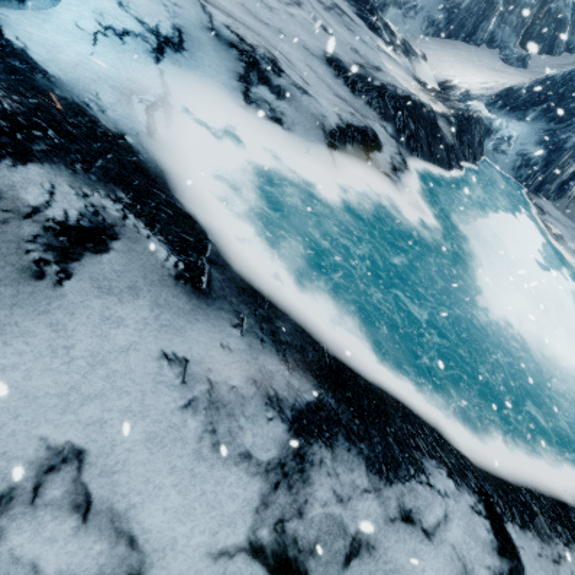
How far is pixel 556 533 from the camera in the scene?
5160 mm

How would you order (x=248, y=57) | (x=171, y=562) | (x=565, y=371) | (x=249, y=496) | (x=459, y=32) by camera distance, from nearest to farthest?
(x=171, y=562) → (x=249, y=496) → (x=248, y=57) → (x=565, y=371) → (x=459, y=32)

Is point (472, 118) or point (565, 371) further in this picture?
point (472, 118)

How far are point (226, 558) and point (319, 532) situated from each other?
0.68 meters

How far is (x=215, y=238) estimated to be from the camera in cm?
512

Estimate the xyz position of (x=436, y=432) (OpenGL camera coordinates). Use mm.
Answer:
(1681, -1604, -5252)

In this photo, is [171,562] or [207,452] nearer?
[171,562]

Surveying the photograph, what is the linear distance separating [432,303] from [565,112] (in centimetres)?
2184

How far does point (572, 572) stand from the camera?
15.9 feet

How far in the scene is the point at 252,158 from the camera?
23.4ft

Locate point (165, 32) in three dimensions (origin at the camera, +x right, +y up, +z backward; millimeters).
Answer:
(-1989, 4202, -7417)

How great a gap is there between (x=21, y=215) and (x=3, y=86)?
129 cm

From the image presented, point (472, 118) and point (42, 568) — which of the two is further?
point (472, 118)

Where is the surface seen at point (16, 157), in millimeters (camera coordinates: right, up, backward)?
(-1967, 961, -3410)

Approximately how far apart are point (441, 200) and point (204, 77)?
7.48 metres

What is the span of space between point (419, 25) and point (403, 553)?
112 ft

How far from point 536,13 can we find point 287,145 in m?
38.4

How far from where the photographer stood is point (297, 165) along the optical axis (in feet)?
25.8

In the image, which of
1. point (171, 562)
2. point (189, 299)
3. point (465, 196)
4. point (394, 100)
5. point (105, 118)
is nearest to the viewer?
point (171, 562)

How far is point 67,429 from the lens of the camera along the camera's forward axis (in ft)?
9.08

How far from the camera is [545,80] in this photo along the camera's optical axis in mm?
23455

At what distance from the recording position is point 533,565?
4.54m

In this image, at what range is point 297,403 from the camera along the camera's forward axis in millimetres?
3939
